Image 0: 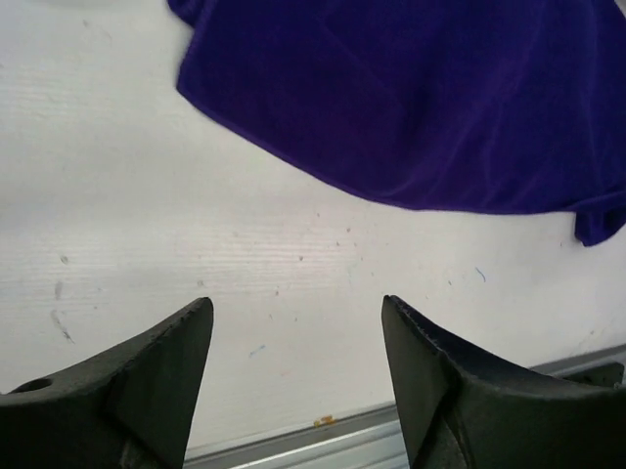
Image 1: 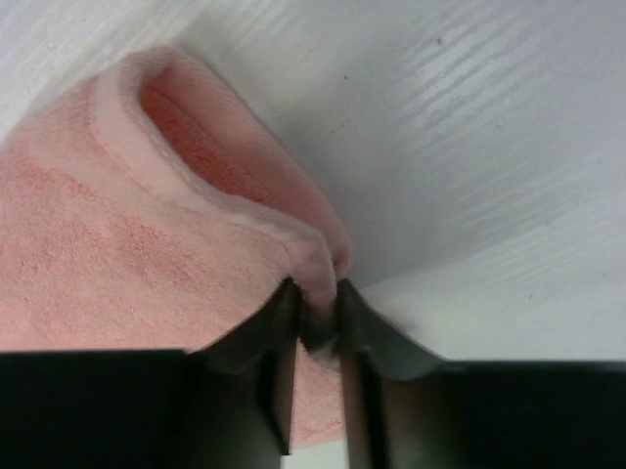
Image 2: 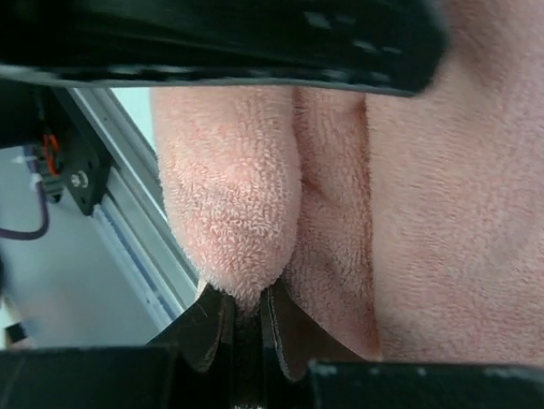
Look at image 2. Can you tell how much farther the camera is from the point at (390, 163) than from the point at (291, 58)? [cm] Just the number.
3.9
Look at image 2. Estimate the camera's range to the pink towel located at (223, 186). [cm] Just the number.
10.7
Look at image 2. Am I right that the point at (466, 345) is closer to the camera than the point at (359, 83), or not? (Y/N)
N
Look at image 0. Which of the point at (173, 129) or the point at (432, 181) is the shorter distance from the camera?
point at (173, 129)
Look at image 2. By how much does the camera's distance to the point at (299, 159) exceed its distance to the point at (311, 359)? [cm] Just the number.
4.3
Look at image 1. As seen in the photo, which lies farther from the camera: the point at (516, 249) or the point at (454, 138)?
point at (516, 249)
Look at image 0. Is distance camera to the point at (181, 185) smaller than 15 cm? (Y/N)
N
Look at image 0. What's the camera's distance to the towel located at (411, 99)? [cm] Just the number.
33.9
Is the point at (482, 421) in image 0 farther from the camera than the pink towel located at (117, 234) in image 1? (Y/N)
N
